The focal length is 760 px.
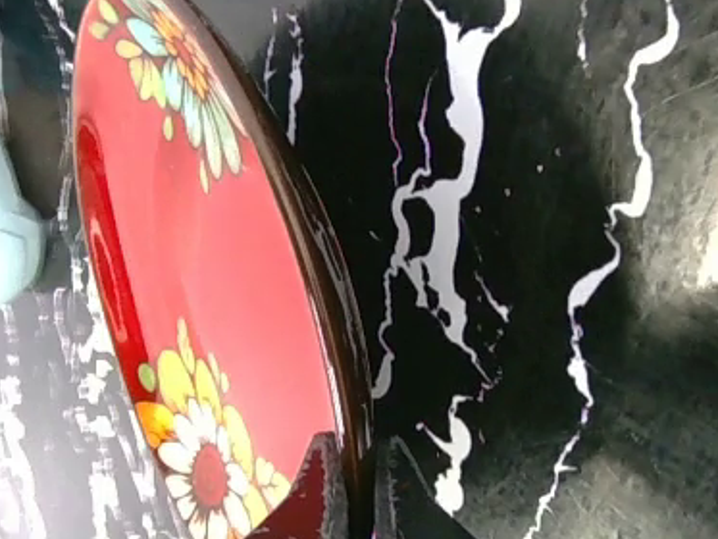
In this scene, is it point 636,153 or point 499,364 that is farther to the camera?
point 499,364

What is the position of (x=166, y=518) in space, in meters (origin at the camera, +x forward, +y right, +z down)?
(0.309, -0.081, 0.105)

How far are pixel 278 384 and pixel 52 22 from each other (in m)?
0.175

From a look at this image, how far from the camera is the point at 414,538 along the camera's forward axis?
87 mm

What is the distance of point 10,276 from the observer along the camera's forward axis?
0.322 metres

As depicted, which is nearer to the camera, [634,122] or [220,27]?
[634,122]

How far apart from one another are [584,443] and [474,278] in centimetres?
3.9

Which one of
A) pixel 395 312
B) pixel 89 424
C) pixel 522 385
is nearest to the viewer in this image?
pixel 522 385

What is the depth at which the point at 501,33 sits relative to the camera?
138 millimetres

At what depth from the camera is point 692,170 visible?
11.7cm

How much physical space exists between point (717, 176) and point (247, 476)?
14.1 centimetres

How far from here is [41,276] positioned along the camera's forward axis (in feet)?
1.148

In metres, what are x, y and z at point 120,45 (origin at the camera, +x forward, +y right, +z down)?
(0.179, -0.055, -0.051)

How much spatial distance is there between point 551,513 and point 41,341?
29.8 centimetres

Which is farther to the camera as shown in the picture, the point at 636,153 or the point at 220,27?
the point at 220,27

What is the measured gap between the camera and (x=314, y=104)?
0.180m

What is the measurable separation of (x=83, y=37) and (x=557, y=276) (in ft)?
0.409

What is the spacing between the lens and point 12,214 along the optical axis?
30.3 centimetres

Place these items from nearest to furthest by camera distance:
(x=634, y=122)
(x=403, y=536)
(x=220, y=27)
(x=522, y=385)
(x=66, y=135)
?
(x=403, y=536)
(x=634, y=122)
(x=522, y=385)
(x=220, y=27)
(x=66, y=135)

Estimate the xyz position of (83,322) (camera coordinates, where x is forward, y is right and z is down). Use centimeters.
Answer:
(32.3, -11.7, 2.3)

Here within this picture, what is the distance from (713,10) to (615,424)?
70 mm

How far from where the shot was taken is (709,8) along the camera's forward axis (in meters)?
0.111

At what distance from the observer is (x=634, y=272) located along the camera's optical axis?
0.417 ft
